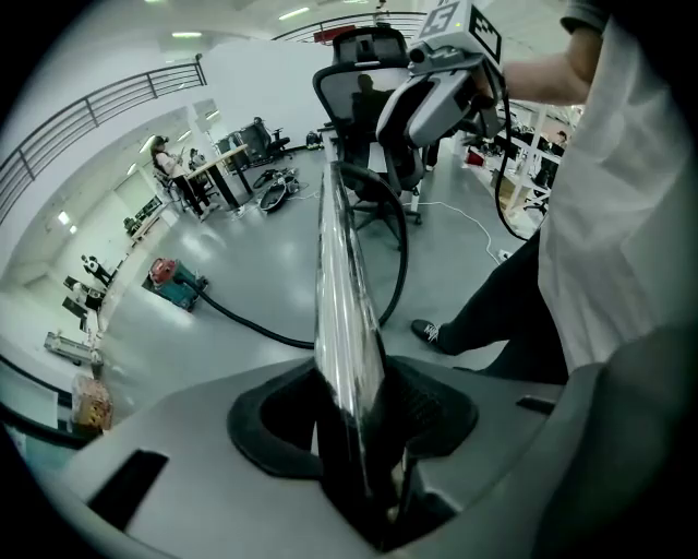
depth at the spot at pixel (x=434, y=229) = 1.28 metres
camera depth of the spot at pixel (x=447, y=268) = 1.05 metres
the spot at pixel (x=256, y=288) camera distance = 1.17 metres
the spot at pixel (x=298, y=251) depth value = 1.34 metres
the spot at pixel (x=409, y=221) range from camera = 1.37 metres
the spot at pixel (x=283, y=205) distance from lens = 1.88 metres
